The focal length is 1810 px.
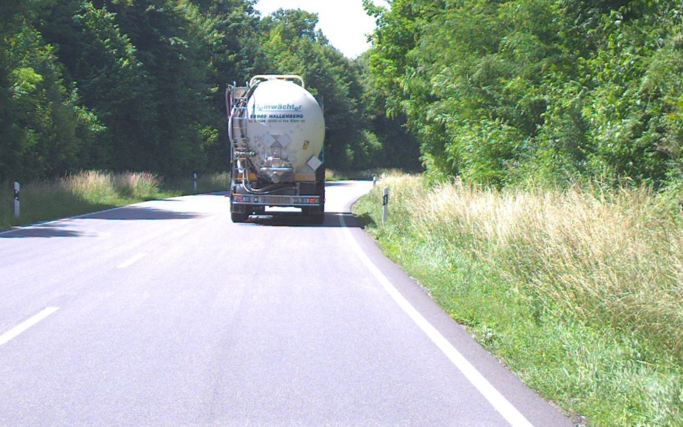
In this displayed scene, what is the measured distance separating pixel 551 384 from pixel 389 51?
2140 inches

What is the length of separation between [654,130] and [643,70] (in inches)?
38.5

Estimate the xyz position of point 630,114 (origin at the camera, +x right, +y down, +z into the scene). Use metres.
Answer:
(5.00, -1.71, 31.52)

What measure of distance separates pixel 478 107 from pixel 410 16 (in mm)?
11769

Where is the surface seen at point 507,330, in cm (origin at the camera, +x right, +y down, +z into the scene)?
(152, 107, 1678)

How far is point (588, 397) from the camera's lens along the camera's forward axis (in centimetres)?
1252

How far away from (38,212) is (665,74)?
23075 mm

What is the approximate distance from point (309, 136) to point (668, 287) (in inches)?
1250

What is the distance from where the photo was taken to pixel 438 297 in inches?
838

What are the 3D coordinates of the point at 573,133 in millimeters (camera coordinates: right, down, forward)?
(4552, -1554, 35728)

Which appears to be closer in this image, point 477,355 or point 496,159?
point 477,355

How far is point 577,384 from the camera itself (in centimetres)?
1268

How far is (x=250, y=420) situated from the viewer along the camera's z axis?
10959 millimetres

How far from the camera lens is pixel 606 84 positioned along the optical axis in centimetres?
3411

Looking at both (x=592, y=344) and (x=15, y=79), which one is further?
(x=15, y=79)

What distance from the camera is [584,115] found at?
119 ft

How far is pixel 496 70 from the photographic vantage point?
43376 millimetres

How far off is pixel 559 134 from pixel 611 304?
25430mm

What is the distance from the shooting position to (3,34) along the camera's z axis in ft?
190

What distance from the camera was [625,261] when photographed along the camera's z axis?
15186 mm

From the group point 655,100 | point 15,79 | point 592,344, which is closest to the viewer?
point 592,344

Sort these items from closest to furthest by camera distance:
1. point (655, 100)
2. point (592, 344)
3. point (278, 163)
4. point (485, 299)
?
point (592, 344)
point (485, 299)
point (655, 100)
point (278, 163)

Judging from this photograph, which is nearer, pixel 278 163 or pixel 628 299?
pixel 628 299
